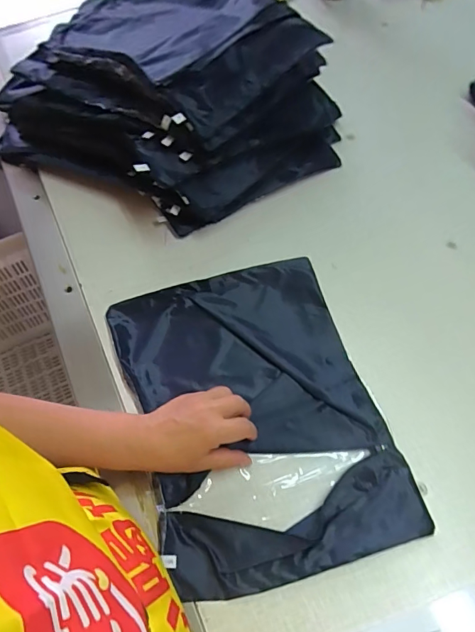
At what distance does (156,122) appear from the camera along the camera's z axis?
1.757 ft

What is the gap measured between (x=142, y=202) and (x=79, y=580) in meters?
0.502

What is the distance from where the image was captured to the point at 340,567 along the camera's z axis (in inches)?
15.97

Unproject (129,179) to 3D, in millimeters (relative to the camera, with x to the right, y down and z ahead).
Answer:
(-153, -191, 595)

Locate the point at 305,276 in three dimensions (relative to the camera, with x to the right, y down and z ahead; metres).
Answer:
(0.083, -0.048, 0.553)

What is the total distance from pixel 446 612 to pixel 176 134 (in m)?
0.575

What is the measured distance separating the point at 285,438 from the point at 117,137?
0.442m

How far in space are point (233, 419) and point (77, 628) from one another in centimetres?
24.6

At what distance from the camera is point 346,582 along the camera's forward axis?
0.400 meters

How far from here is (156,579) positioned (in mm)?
322

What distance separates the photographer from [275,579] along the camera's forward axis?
0.392 m

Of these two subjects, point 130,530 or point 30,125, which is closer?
point 130,530

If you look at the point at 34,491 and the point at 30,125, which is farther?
the point at 30,125

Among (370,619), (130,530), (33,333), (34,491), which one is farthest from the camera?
(33,333)

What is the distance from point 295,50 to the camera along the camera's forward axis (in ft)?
1.947

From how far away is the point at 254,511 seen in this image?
423mm

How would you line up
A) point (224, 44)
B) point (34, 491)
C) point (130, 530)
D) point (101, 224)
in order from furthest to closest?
point (101, 224)
point (224, 44)
point (130, 530)
point (34, 491)

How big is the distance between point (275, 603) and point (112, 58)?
2.138ft

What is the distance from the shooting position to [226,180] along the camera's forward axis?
0.572 m

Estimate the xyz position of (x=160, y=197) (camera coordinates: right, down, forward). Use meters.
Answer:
(-0.107, -0.161, 0.582)

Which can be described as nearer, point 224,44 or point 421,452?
point 421,452

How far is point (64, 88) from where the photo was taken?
58.2 centimetres

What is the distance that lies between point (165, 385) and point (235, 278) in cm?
16.9
